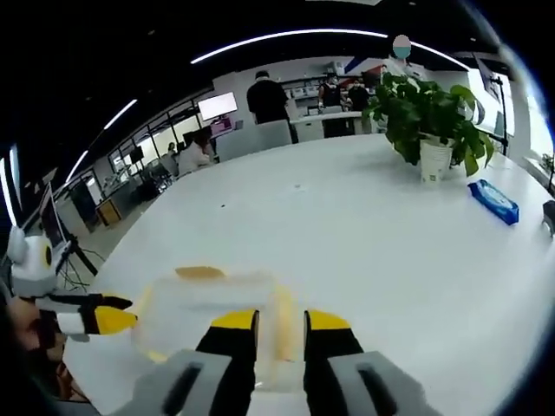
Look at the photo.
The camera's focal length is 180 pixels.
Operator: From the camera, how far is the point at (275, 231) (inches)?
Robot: 13.4 inches
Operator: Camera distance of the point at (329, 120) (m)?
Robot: 2.343 meters
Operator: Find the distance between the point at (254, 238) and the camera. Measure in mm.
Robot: 337 millimeters
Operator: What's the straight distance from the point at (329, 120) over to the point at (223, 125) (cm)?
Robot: 152.9 centimeters
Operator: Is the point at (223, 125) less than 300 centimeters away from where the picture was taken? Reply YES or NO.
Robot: YES
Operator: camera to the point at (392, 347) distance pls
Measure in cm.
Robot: 12.7 centimeters
